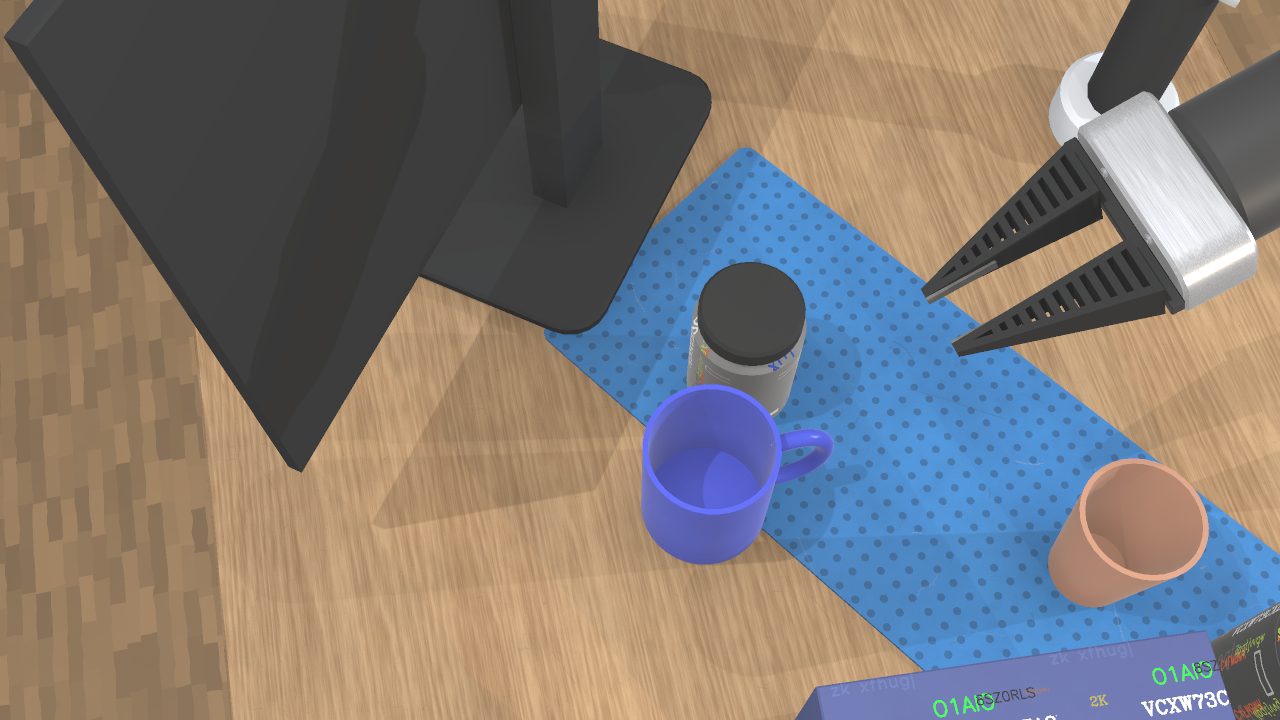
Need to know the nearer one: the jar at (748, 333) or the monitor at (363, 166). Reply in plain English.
Comparing the jar at (748, 333) and the monitor at (363, 166), the smaller distance from the camera belongs to the monitor.
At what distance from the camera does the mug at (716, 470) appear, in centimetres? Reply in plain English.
The range from the camera to the mug at (716, 470) is 80.7 cm.
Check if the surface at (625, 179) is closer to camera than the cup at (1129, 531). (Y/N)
N
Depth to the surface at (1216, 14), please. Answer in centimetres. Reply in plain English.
The distance from the camera to the surface at (1216, 14) is 175.6 cm.
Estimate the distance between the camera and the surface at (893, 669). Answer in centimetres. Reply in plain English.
The image puts the surface at (893, 669) at a depth of 76.3 cm.
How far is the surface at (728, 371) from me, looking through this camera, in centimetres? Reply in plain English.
As far as I can tell, the surface at (728, 371) is 74.6 cm from the camera.
